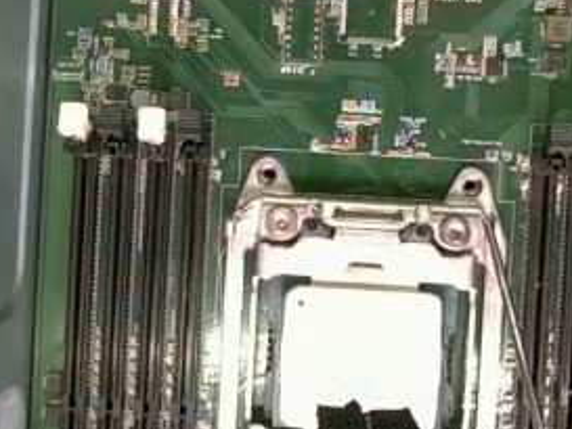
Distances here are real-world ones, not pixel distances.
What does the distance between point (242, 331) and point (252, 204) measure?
0.116 feet

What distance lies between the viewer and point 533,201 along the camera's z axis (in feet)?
0.728

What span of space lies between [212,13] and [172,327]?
0.087 meters

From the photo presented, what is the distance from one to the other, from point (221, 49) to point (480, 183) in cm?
8.0

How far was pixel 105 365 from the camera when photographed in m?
0.233

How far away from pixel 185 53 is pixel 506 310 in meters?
0.112

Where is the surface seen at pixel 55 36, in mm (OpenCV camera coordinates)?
(-64, -50, 229)

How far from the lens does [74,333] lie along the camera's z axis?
0.233 m

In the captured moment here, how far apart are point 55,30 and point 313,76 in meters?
0.073

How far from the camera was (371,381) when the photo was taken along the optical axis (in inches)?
8.86

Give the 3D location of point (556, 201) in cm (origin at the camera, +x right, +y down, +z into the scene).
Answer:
(7.3, -0.3, 22.1)

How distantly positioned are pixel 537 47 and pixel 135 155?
11.3 cm

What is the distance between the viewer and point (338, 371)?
0.225 meters

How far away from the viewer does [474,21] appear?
221mm

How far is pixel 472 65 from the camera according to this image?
222 millimetres

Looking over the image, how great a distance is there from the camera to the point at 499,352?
0.229 m

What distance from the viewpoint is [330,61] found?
22.4 cm

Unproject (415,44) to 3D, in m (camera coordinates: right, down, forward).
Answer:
(0.036, -0.046, 0.222)
